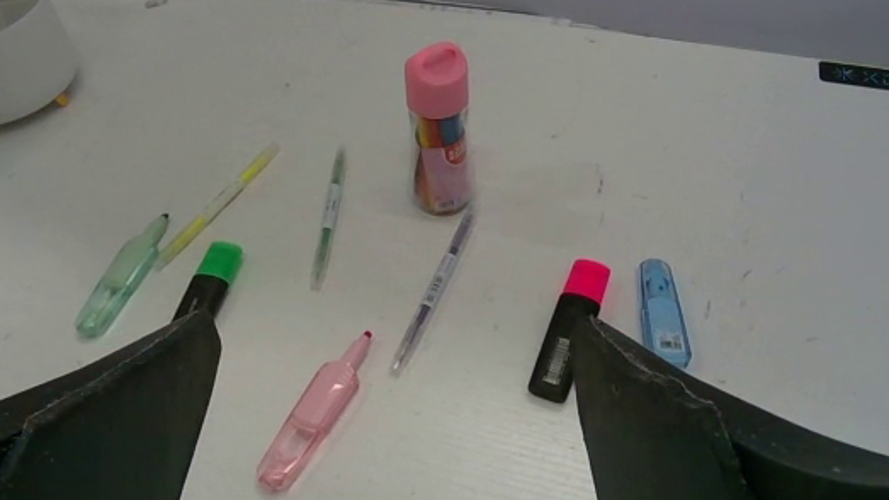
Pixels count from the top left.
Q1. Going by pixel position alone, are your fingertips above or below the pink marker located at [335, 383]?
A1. Above

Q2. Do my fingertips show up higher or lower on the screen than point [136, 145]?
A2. Lower

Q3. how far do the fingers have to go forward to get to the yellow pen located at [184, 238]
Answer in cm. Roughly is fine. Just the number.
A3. 25

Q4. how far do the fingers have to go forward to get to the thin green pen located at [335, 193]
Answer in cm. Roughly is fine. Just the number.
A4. 30

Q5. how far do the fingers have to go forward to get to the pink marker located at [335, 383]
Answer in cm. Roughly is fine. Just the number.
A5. 12

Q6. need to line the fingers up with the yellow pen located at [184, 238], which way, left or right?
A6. left

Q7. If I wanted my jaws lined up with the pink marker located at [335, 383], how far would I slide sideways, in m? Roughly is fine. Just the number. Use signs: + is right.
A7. -0.05

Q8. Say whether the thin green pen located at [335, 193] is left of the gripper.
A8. Yes

